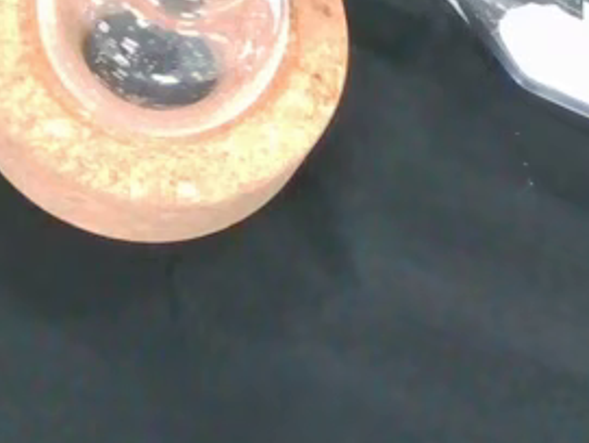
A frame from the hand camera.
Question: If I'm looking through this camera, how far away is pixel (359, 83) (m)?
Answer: ~0.314m

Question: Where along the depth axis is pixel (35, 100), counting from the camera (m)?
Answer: ~0.263m

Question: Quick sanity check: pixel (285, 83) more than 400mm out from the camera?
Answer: no

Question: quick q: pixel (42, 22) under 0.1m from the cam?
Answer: no

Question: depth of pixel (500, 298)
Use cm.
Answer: ~30.6cm

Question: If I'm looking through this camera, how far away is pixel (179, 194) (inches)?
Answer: ~10.5in

